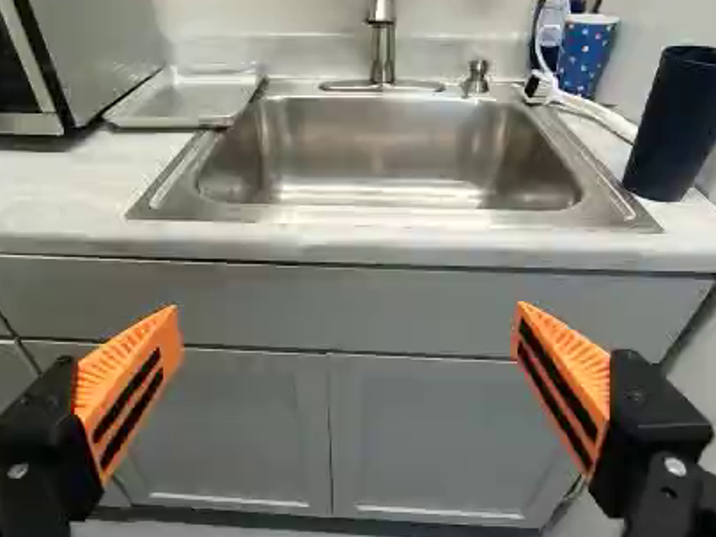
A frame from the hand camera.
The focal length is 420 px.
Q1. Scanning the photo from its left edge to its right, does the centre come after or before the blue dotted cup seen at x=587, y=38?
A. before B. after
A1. A.

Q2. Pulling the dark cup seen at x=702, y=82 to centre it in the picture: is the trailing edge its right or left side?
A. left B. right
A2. B.

